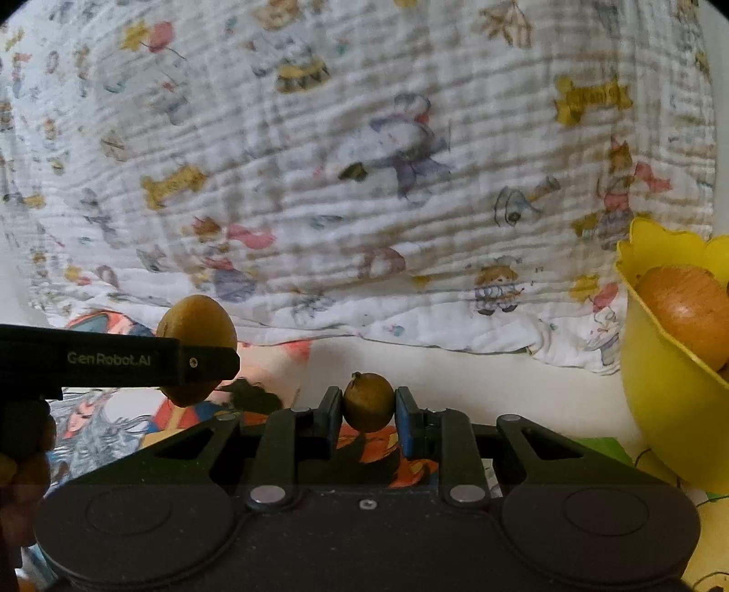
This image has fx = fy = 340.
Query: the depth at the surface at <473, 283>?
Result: around 247mm
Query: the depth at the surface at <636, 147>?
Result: around 158mm
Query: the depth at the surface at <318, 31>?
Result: around 153mm
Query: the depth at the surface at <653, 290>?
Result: around 127mm
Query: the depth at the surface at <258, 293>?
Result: around 273mm
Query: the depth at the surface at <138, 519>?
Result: around 40mm
